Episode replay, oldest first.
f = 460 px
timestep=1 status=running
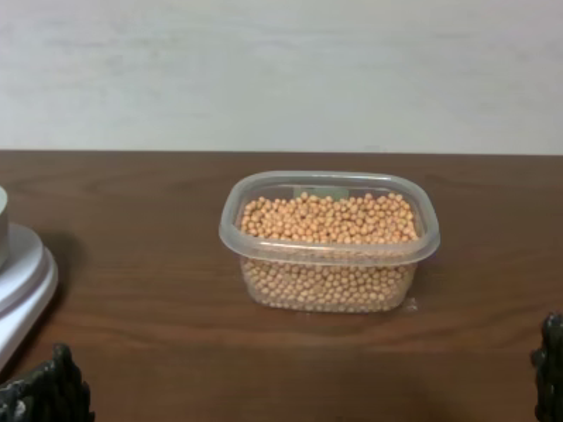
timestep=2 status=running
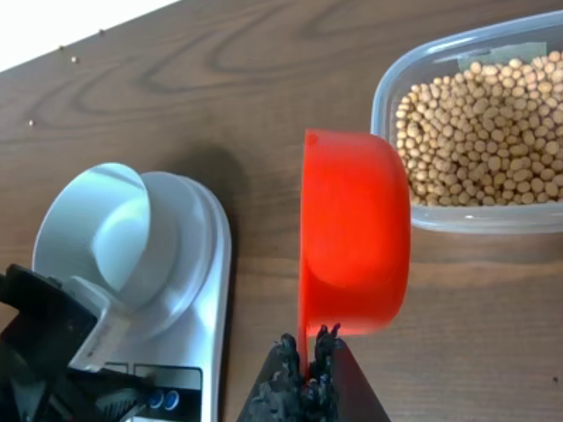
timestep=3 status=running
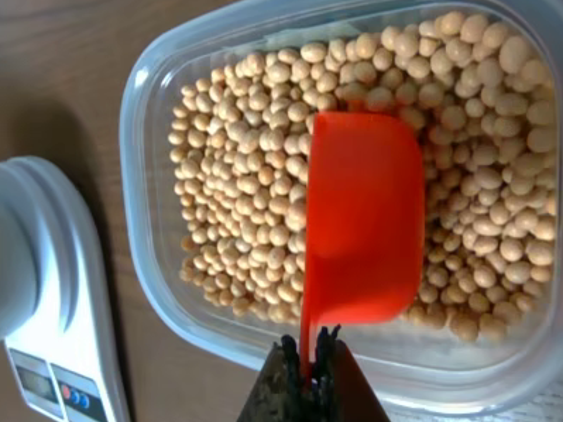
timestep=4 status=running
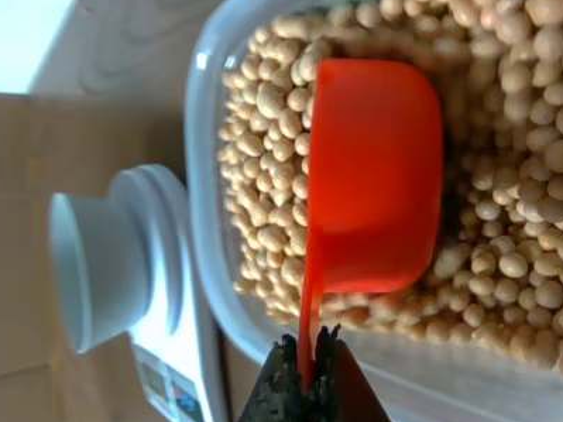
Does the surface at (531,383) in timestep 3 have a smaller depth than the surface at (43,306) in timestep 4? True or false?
True.
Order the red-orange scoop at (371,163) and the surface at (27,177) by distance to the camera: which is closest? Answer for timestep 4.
red-orange scoop at (371,163)
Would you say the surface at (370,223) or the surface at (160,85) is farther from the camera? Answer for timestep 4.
surface at (160,85)
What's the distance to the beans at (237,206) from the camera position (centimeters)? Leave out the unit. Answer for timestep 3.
17.4
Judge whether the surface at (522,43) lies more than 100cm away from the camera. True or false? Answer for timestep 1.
False.
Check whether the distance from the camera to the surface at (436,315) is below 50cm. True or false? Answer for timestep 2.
True.
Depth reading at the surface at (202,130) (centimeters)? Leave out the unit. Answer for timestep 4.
17.2
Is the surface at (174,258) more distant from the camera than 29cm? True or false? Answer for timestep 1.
True.
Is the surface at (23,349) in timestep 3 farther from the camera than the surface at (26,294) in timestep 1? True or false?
True.
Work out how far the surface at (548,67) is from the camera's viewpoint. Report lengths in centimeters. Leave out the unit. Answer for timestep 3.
10.1
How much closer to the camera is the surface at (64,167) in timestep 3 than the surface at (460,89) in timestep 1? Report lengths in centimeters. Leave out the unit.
21.7
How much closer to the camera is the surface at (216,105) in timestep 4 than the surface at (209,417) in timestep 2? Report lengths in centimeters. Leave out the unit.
15.1
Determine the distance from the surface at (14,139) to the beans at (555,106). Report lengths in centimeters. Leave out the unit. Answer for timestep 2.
61.7
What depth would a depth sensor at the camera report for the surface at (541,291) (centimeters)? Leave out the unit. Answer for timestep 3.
11.4
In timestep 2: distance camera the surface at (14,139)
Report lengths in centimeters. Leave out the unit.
60.8
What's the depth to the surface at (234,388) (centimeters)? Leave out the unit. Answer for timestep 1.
29.5
